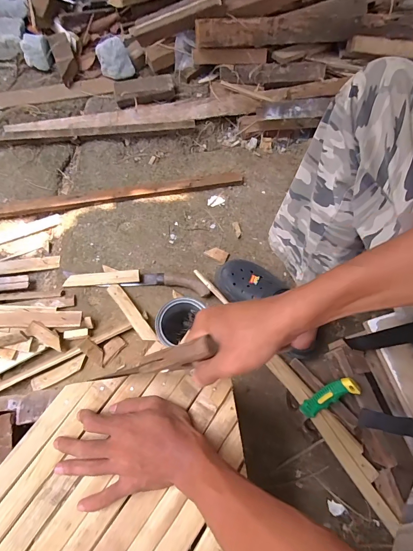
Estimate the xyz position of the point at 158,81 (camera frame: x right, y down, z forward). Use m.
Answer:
(-0.140, -0.564, 0.958)

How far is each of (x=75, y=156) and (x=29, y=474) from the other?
0.815 m

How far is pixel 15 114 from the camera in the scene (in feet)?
3.160

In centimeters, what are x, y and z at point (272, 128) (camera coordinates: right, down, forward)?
(18.8, -41.7, 93.0)

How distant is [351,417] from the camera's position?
2.091ft

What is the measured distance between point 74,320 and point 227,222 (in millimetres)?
440

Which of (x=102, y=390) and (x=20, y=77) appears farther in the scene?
(x=20, y=77)

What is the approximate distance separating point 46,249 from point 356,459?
86.1 centimetres

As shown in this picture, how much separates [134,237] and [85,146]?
0.334 metres

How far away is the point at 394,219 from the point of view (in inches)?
16.72

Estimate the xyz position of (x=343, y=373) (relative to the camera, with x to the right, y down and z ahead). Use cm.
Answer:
(28.5, 20.5, 66.5)

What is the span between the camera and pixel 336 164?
0.493m

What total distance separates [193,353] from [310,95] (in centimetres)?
90.6

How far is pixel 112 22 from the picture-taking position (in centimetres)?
101.4

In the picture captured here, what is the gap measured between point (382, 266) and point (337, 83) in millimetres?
915

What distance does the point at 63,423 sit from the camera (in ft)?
1.321

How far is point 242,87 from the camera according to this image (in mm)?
945

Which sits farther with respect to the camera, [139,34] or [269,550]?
[139,34]

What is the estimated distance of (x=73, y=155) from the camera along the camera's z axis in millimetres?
931

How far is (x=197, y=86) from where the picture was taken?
0.993 meters

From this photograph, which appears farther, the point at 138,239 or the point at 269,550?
the point at 138,239

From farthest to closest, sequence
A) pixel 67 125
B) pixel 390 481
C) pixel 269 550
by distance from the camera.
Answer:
pixel 67 125 > pixel 390 481 > pixel 269 550

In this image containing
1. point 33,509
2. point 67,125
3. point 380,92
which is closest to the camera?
point 33,509
